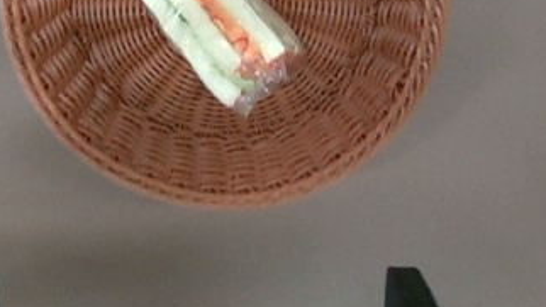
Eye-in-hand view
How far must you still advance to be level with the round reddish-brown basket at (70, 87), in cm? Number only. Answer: 29.9
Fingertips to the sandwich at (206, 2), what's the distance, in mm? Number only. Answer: 237
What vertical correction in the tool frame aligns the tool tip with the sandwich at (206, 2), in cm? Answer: up 5.1
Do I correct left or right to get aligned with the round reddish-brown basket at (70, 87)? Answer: left
